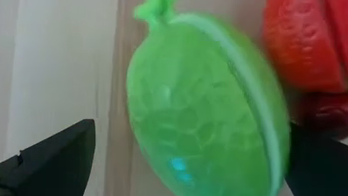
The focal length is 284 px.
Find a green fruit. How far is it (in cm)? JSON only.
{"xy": [205, 136], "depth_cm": 8.6}
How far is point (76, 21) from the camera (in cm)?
12.5
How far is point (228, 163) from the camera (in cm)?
8.6
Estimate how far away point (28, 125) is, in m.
0.124
